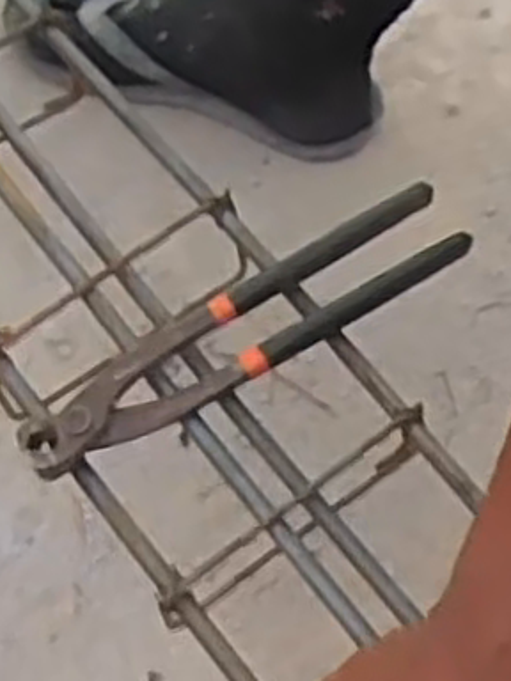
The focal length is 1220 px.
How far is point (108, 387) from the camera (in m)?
0.560
